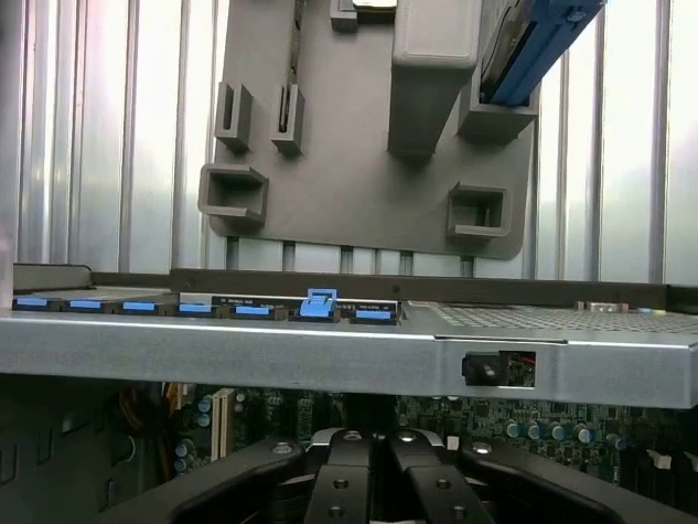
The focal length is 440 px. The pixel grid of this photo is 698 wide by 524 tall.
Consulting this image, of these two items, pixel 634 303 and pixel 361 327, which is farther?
pixel 634 303

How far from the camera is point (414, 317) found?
178mm

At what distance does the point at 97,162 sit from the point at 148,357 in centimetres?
24.0

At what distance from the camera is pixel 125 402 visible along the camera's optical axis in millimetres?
216

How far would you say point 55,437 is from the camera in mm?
187

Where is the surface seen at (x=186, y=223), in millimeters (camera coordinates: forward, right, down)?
(303, -113, -27)

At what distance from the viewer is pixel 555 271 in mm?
283

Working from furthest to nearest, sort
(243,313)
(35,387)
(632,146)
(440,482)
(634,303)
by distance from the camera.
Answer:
1. (632,146)
2. (634,303)
3. (35,387)
4. (243,313)
5. (440,482)

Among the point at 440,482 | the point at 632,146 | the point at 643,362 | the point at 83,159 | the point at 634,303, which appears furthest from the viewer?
the point at 83,159

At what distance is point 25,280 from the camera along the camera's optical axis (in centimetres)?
24.4

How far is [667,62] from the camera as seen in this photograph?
0.285 meters

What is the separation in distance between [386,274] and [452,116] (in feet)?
0.372

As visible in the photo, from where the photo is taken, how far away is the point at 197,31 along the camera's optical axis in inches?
12.17

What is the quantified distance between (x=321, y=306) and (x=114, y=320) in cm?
6.7

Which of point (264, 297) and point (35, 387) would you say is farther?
point (264, 297)

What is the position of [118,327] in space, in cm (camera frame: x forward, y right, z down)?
(12.9, -6.9, 2.0)

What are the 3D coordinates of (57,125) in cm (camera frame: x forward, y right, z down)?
(31.2, -21.1, -9.9)

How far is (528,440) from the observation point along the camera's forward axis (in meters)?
0.260

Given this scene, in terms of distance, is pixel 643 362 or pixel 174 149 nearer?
pixel 643 362

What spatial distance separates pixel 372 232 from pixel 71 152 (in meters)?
0.225

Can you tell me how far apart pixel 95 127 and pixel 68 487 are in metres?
0.237

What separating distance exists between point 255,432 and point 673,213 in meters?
0.304

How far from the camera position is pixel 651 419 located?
255 millimetres
